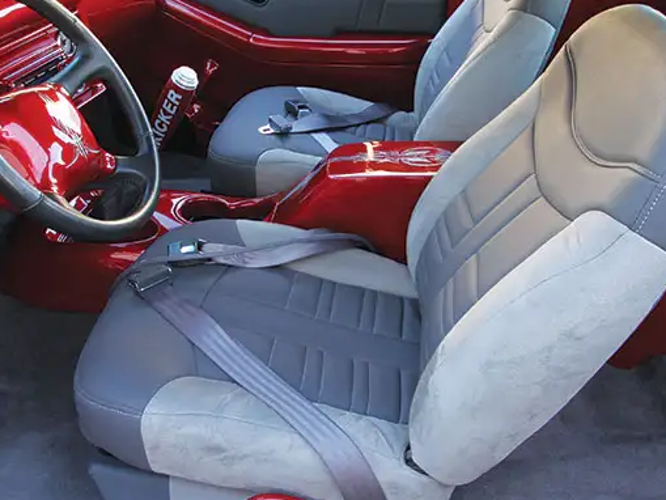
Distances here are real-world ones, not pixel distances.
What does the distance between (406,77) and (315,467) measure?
1.85 metres

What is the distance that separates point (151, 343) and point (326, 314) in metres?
0.31

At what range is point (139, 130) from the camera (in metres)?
1.68

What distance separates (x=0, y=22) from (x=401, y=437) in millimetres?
1344

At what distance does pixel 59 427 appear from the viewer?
1.63 meters

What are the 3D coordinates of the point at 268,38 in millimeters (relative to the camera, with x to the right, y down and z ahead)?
(-220, -729, 2754)

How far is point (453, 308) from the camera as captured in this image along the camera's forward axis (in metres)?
1.17

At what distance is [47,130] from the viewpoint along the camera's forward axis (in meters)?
1.46

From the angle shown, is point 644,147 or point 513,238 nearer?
point 644,147

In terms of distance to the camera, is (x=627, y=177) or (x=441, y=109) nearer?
(x=627, y=177)

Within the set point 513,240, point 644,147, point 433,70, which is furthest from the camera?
point 433,70

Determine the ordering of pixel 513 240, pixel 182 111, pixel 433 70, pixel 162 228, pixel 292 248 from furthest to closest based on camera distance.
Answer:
1. pixel 182 111
2. pixel 433 70
3. pixel 162 228
4. pixel 292 248
5. pixel 513 240

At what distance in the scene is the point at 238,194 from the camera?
7.49ft

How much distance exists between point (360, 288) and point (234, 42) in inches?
59.8

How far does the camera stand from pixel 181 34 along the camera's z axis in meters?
2.76

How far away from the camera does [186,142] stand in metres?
2.85

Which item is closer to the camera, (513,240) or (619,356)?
(513,240)

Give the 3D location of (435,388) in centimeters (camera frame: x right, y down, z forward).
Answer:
(13, 18, 105)

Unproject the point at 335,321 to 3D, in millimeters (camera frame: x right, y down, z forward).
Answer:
(5, 124, 1398)

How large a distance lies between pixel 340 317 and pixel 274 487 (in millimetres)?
345

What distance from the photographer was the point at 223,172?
2262mm

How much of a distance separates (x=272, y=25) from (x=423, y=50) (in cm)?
53

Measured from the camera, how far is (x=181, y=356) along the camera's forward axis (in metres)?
1.28
